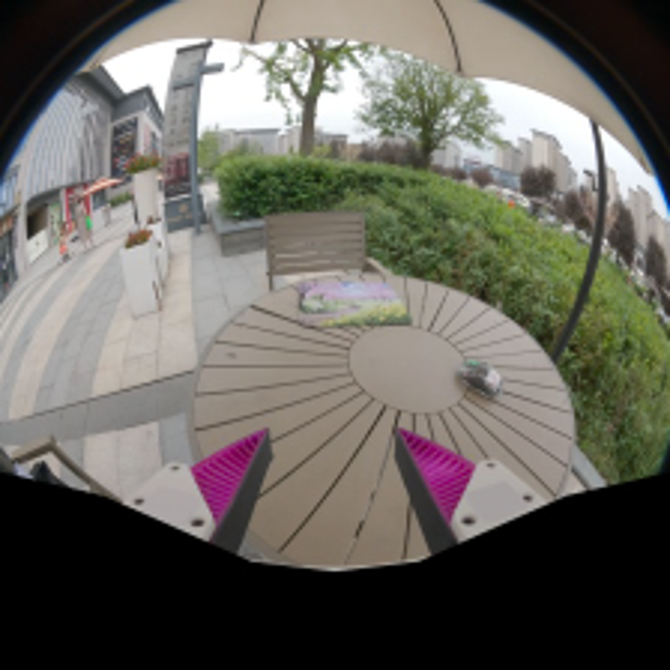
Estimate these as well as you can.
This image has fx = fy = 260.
The range from the camera to pixel (330,207) is 12.1 ft.
The actual distance between pixel (142,282) and pixel (498,285) is close to 9.9 ft.
Looking at pixel (384,402) and pixel (130,324), the camera sits closer to pixel (384,402).
The actual distance between pixel (148,420) and pixel (130,324) is close to 3.9 ft.
From where the picture was taken, pixel (148,420) is about 3.8 ft away.
A straight line from pixel (372,166) to pixel (330,207) would be 3.6 ft long.
The distance between the camera and pixel (142,282) comes out to 6.0 ft.
